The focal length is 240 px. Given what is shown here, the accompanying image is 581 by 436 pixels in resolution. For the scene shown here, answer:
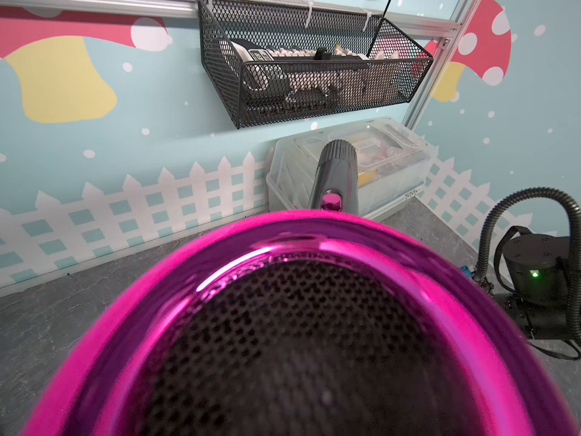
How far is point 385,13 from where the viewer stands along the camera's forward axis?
462 millimetres

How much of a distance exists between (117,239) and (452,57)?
96.3cm

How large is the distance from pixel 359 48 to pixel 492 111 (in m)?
0.415

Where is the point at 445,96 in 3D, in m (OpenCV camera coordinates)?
(0.470, -0.346, 0.703)

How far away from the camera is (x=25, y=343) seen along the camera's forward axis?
1.365 feet

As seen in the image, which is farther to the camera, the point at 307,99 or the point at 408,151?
the point at 408,151

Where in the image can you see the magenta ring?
(292, 242)

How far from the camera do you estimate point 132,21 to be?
0.334 metres

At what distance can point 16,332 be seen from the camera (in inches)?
16.69

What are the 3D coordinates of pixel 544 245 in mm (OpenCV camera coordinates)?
(294, 30, 264)

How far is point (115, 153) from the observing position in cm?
43.3

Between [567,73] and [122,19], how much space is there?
0.834 m

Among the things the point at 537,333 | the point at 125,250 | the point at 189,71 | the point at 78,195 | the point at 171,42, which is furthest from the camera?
the point at 125,250

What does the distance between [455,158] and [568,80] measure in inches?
10.98

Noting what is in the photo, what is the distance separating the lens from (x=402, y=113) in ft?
2.544

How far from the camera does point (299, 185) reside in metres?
0.490

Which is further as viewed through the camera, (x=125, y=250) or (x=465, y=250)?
(x=465, y=250)

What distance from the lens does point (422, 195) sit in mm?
858
